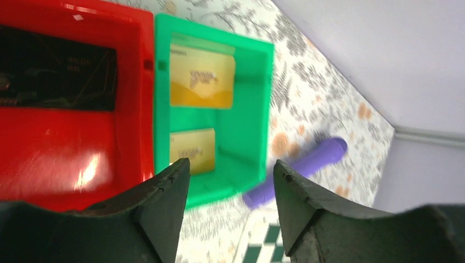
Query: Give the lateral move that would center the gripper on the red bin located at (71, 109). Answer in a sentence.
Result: With respect to the gripper tips, the lateral displacement of the red bin located at (71, 109) is 12.3 cm to the left.
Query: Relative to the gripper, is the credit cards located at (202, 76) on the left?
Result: Yes
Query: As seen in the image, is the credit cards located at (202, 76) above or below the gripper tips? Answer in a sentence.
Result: In the image, the credit cards located at (202, 76) is above the gripper tips.
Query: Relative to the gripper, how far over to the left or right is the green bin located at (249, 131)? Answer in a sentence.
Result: For the fingers to line up with the green bin located at (249, 131), the hand should shift 1.9 cm to the right.
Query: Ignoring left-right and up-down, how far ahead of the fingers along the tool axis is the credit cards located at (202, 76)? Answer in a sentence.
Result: Moving straight along its axis, the tool tip reaches the level of the credit cards located at (202, 76) after 11.2 cm.
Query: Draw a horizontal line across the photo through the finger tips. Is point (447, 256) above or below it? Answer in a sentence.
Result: Point (447, 256) appears below the finger tips in the photo.
